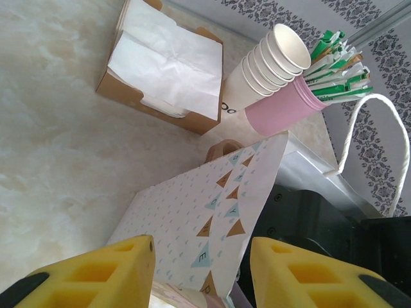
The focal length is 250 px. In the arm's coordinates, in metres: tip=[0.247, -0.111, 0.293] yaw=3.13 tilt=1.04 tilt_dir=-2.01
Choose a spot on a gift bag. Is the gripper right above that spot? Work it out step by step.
Gift bag: pixel (205, 218)
Going straight down, the gripper lands at: (67, 266)
Offset right in the picture ≈ 0.038 m
Offset up in the picture ≈ 0.024 m
Picture right, in the arm's axes = (cos(yaw), sin(yaw)) = (cos(3.13), sin(3.13)) = (-1.000, 0.012)
Picture up, in the arm's axes = (-sin(yaw), cos(yaw)) = (-0.012, -1.000)
Move = offset right · picture right + offset up · picture up = 0.038 · (-1.000, 0.012) + 0.024 · (-0.012, -1.000) = (-0.038, -0.024) m
Goal = tip + move = (0.247, -0.111) + (-0.038, -0.024) = (0.209, -0.135) m
Length of the move = √((-0.038)² + (-0.024)²) = 0.045 m
Lined up (within 0.02 m)? 0.045 ≥ 0.02, so no
